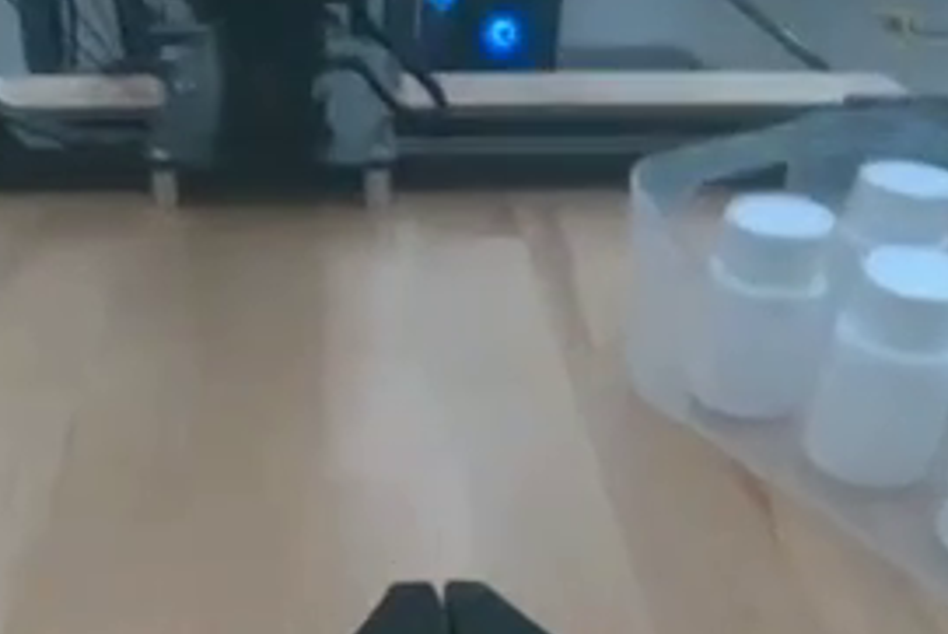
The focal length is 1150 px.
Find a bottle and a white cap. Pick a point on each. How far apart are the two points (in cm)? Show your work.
Bottle: pixel (893, 366), depth ≈ 35.2 cm
White cap: pixel (778, 225), depth ≈ 37.8 cm
Gap in the image plane ≈ 5.5 cm
Depth gap = 37.8 - 35.2 = 2.6 cm
Total distance = sqrt(gap in the image plane^2 + depth gap^2) = sqrt(5.5^2 + 2.6^2) = 6.1 cm
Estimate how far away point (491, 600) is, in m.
0.102
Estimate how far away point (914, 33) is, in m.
3.394
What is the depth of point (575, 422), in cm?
42.1
